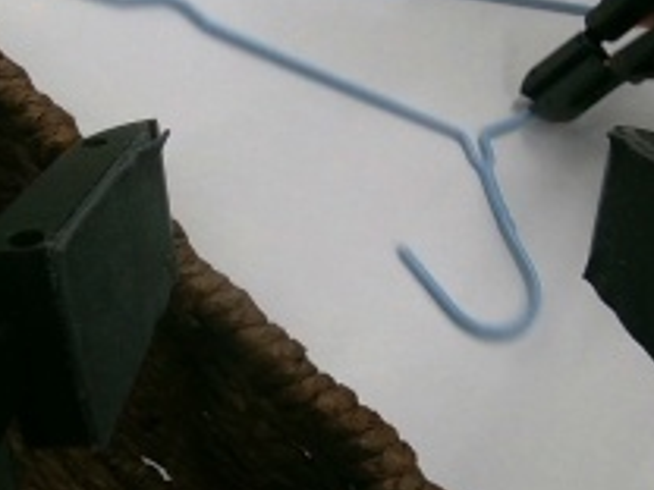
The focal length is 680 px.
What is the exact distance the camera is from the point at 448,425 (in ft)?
0.802

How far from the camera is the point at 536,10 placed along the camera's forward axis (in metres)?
0.387

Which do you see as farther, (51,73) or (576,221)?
(576,221)

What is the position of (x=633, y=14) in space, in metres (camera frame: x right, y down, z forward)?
(0.139, -0.105, 0.304)

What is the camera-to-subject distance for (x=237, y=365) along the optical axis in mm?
110

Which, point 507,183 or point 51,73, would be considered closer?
point 51,73

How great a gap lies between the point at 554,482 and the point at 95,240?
0.218 metres

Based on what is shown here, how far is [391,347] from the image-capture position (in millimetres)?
252

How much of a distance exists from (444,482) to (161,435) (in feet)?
0.359

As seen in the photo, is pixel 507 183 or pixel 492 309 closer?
pixel 492 309

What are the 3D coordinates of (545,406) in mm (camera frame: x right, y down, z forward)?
(85, 63, 262)

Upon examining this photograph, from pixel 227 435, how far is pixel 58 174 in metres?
0.065

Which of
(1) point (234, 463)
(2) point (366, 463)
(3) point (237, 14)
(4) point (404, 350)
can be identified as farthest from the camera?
(3) point (237, 14)

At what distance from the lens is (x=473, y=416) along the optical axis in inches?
9.84

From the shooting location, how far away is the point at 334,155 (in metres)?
0.286

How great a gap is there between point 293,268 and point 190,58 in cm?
10.2

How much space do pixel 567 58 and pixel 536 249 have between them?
0.097 meters

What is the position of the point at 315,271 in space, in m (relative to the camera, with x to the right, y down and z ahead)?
(-0.004, 0.010, 0.257)

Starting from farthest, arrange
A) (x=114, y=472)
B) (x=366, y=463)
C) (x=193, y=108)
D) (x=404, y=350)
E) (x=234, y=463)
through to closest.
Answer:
1. (x=193, y=108)
2. (x=404, y=350)
3. (x=114, y=472)
4. (x=234, y=463)
5. (x=366, y=463)

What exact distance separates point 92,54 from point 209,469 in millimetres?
183

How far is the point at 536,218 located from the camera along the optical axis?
30.9cm

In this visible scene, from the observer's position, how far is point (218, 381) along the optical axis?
12.0 centimetres

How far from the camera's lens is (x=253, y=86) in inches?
11.39
